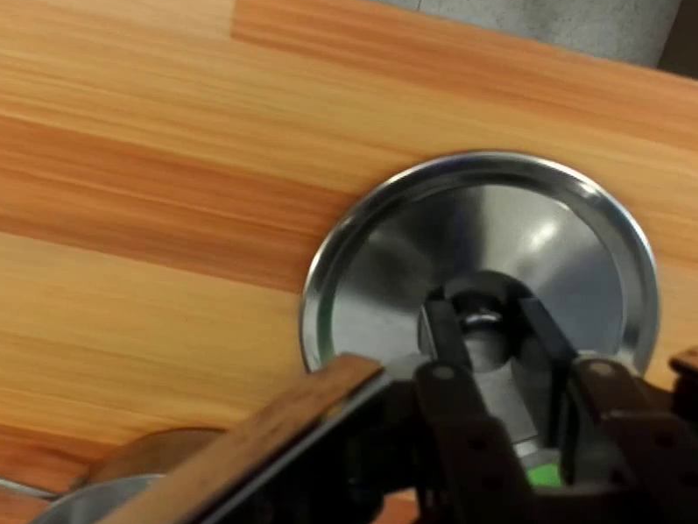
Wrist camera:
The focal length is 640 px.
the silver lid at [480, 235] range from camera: 169 millimetres.
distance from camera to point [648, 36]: 709 millimetres.
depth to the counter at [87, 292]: 179 millimetres.
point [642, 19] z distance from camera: 704 millimetres.
